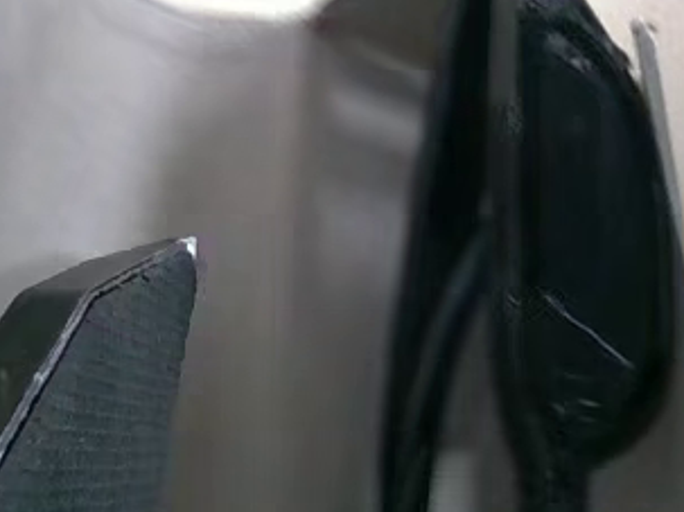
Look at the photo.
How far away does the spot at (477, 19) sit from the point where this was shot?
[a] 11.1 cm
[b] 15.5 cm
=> a
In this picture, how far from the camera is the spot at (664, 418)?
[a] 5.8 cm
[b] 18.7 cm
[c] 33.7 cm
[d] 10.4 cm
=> d
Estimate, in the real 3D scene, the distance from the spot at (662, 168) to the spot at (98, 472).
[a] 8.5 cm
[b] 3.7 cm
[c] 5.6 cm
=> a
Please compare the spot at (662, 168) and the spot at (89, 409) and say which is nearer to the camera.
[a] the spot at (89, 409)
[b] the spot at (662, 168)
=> a
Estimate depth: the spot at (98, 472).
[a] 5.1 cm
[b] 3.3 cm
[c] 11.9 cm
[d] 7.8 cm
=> d
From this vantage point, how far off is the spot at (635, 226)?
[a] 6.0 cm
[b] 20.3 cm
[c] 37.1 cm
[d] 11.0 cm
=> d
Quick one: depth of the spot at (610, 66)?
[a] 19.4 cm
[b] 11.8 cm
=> b
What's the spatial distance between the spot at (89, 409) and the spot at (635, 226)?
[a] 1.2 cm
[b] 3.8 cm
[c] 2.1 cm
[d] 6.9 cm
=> d
